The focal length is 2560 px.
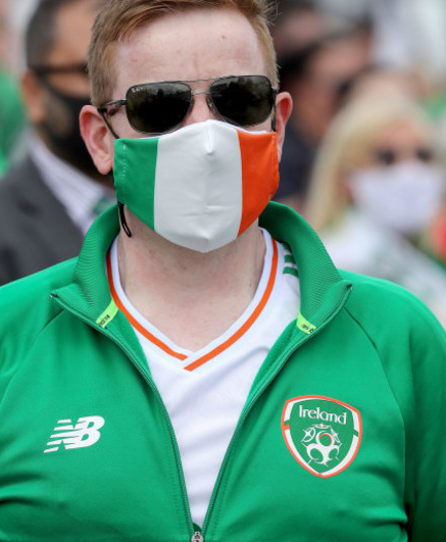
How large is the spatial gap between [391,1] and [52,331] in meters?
21.7

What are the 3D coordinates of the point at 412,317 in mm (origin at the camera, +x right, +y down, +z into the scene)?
(358, 89, 4838)

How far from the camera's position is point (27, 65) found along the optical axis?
8282 mm

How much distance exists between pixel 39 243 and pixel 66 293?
262 centimetres

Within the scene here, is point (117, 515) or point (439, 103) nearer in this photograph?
point (117, 515)

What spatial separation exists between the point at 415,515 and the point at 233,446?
471 mm

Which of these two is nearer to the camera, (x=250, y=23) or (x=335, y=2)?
(x=250, y=23)

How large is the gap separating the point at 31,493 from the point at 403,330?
78 centimetres

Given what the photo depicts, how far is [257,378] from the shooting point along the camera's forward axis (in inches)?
182

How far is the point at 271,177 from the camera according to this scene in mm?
4837

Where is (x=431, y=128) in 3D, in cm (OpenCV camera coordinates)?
(101, -70, 1250)

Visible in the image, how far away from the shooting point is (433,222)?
12.0 meters

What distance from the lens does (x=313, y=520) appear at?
4.48m

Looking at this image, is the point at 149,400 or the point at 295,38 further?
the point at 295,38

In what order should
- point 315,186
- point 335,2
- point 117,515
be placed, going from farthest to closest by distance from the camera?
point 335,2
point 315,186
point 117,515

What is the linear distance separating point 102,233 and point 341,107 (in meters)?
10.5

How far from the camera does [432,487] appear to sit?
480cm

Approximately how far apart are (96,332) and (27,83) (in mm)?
3529

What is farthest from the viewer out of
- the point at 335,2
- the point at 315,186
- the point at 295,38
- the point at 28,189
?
the point at 335,2

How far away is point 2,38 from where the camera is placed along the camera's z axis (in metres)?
20.4

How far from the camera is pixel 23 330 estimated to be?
4798 mm

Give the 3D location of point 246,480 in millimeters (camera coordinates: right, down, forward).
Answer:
(41, 369, 4508)

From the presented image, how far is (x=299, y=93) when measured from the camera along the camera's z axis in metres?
15.7
